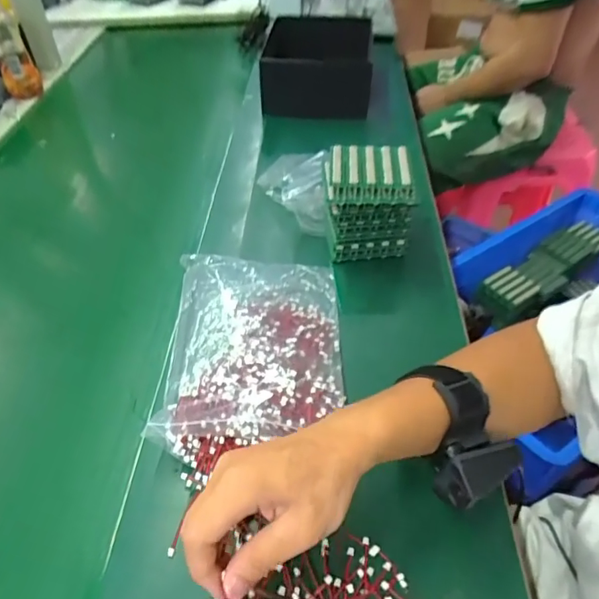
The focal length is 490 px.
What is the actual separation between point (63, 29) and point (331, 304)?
1.290 meters

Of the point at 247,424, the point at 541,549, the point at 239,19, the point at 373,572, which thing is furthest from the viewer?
the point at 239,19

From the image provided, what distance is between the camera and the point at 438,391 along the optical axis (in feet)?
1.088

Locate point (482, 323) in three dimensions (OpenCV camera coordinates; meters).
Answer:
(0.322, 0.047, 0.878)

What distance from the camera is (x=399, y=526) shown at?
0.346m

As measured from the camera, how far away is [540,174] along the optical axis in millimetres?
1366

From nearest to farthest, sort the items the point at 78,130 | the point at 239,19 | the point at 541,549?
1. the point at 541,549
2. the point at 78,130
3. the point at 239,19

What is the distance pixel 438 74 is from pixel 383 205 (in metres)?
1.108

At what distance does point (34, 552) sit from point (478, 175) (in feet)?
4.159

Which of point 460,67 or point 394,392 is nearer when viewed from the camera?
point 394,392

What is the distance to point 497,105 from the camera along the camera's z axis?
122.8 cm

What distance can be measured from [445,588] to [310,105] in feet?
2.589

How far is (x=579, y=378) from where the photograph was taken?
33.8cm

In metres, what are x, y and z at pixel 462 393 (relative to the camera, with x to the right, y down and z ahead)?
(0.111, 0.065, 0.331)

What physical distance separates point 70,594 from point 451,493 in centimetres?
36.3

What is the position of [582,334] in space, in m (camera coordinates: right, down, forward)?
(0.193, 0.026, 0.340)

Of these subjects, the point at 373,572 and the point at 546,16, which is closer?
the point at 373,572

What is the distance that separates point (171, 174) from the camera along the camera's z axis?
1.679 metres

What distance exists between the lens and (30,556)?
1.441 feet

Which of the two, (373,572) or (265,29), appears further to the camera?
(265,29)

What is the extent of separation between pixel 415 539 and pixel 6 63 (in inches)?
42.41

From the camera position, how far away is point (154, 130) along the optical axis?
158.6cm

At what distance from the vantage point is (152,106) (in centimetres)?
153.2
